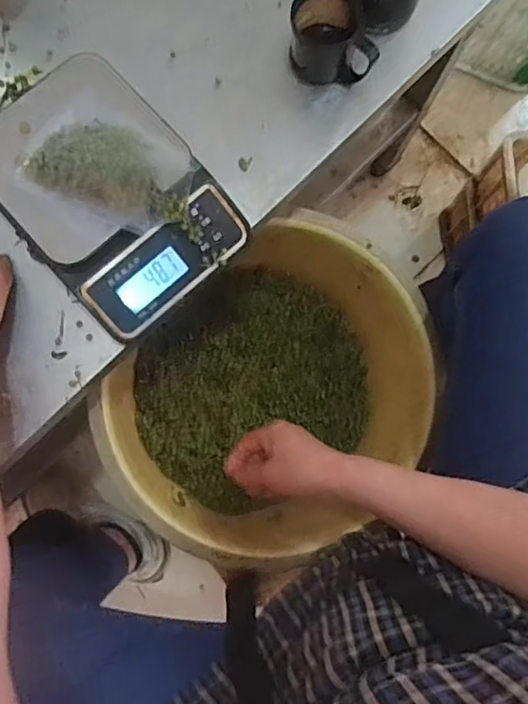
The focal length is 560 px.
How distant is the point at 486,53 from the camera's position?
3.363 feet

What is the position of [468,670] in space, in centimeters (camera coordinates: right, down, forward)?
(10.0, 15.6, 27.4)

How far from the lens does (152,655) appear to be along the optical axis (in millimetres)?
469

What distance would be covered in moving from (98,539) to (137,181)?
0.479 metres

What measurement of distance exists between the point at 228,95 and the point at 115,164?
17.1 centimetres

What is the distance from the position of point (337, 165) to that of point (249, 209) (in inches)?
11.71

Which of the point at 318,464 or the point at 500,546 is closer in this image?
the point at 500,546

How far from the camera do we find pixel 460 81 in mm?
1062

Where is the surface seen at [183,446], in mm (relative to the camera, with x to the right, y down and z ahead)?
(-93, 108, 641)

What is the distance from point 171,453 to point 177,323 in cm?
15.3

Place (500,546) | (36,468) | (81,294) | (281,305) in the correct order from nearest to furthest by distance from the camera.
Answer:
(500,546) → (81,294) → (281,305) → (36,468)

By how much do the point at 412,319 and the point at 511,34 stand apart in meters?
0.661

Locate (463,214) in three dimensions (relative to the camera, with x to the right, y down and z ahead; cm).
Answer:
(32.6, -22.6, 92.8)

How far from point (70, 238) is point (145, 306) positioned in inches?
3.14

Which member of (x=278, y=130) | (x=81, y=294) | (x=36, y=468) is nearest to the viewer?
(x=81, y=294)

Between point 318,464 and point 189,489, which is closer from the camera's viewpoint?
point 318,464

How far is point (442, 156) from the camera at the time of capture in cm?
103.3

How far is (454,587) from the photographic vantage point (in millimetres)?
414

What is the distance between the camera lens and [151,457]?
633mm

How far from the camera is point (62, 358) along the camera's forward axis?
480 mm

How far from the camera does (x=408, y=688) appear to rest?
0.269m

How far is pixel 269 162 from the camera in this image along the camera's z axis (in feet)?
1.696

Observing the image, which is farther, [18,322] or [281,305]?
[281,305]
